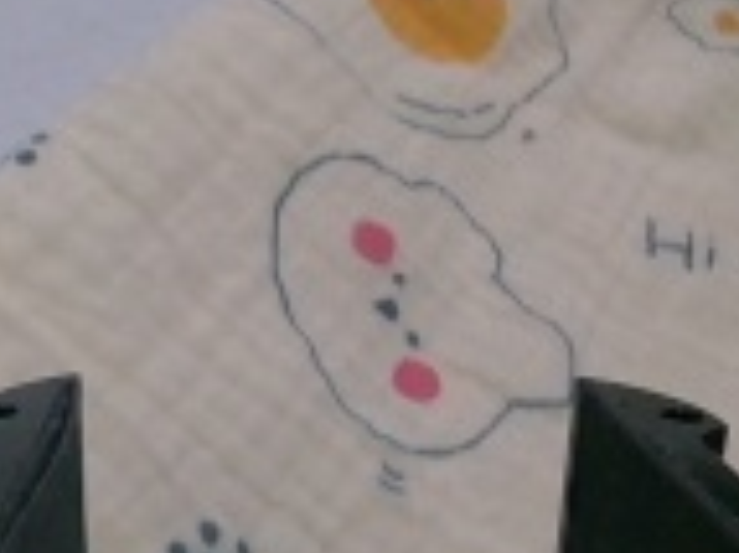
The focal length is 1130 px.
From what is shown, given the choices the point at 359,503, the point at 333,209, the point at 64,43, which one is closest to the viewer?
the point at 359,503

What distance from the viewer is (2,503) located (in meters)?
0.075

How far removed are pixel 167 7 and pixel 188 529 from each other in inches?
5.17

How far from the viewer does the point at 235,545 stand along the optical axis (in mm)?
152

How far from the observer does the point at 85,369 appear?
151 millimetres

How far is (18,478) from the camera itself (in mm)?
79

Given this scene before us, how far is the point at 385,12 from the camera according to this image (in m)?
0.229

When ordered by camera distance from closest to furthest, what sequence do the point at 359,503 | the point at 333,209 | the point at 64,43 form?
the point at 359,503 < the point at 333,209 < the point at 64,43

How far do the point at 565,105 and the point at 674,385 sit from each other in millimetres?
70

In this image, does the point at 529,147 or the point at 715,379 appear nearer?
the point at 715,379

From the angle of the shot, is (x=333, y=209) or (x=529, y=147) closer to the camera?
(x=333, y=209)

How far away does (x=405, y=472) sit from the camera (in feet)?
0.574

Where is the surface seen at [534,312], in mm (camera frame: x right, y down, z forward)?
(29, 7, 207)

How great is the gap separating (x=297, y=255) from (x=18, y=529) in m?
0.114

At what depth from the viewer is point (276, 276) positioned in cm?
18.0

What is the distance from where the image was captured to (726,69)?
27.6cm

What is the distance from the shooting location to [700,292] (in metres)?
0.225

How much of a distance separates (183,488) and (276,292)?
39 millimetres

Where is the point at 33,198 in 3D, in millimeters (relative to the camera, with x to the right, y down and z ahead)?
(-50, -11, 163)

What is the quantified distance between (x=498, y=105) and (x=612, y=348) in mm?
58

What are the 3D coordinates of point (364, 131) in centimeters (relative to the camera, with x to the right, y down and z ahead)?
(-0.2, -2.6, 20.9)

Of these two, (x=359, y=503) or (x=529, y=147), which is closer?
(x=359, y=503)

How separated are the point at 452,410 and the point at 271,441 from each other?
0.034 metres
